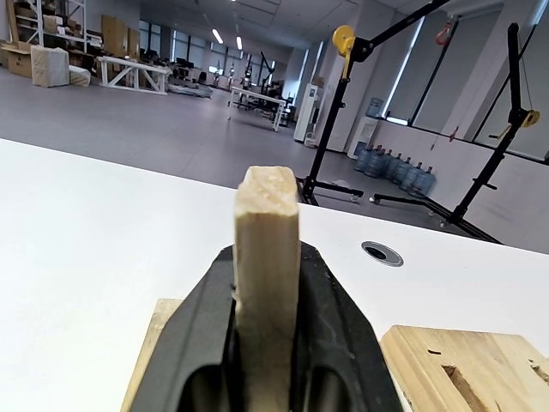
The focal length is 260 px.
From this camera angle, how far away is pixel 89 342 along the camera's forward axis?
164 millimetres

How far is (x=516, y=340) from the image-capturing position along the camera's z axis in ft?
0.736

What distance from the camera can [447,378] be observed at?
0.172 metres

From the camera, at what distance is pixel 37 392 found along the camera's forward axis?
13.3 centimetres

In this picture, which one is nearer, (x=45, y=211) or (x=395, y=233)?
(x=45, y=211)

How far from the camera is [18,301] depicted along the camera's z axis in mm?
176

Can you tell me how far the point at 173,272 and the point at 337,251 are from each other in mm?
205

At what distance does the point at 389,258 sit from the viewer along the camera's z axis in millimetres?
360

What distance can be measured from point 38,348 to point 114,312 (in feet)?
0.145

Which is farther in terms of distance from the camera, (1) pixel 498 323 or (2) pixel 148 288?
(1) pixel 498 323

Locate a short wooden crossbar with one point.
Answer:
(268,207)

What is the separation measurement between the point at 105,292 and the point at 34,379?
0.230ft

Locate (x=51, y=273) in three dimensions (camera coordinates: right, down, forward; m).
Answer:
(-0.174, 0.038, 0.203)

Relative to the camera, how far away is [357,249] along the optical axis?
361 mm

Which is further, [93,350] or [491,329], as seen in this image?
[491,329]

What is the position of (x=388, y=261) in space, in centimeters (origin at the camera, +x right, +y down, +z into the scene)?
(15.3, 4.9, 35.2)

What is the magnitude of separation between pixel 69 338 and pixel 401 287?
31.2 centimetres

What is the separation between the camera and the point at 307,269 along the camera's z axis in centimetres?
6.6
